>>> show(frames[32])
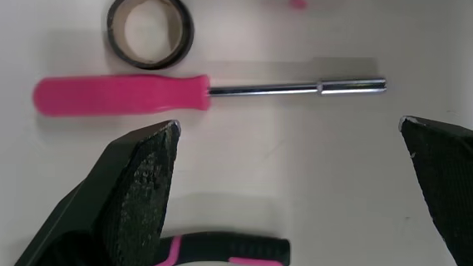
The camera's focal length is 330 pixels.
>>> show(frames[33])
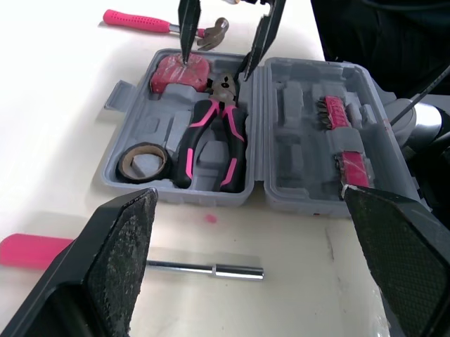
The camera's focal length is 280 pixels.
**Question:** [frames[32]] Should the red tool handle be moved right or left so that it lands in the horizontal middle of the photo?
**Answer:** Right

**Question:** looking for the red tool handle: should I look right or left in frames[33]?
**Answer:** Left

